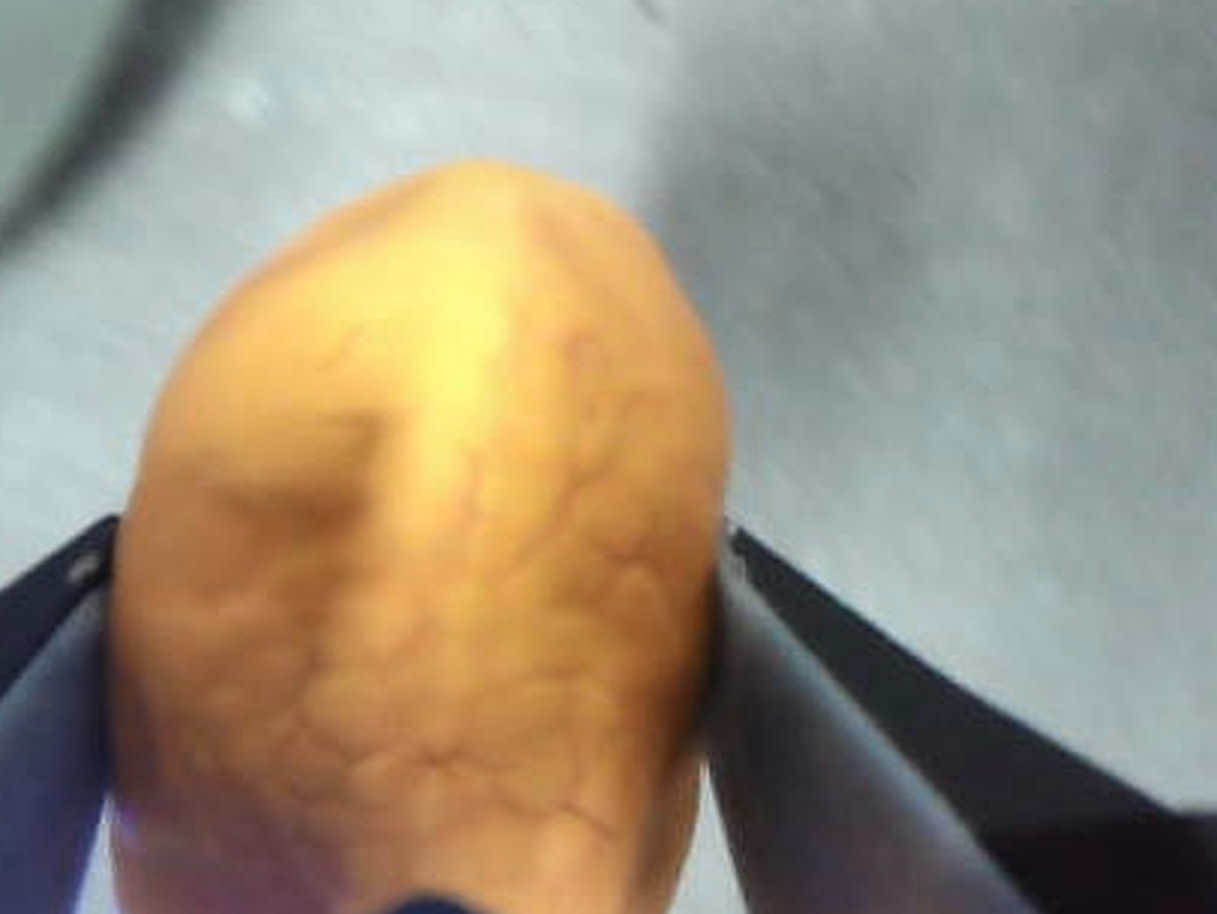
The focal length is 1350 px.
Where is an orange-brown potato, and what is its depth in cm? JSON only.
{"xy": [425, 518], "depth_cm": 9.6}
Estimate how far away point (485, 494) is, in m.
0.097
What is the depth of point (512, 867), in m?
0.091
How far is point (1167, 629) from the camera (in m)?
0.254
